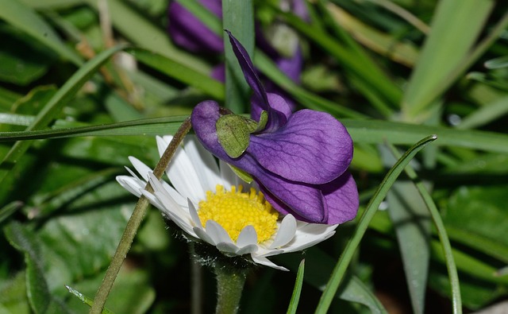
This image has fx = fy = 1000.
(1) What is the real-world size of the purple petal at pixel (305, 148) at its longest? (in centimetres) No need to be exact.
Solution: 1
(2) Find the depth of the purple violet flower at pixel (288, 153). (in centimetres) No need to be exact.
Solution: 10
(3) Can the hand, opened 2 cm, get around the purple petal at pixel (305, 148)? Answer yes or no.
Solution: Yes.
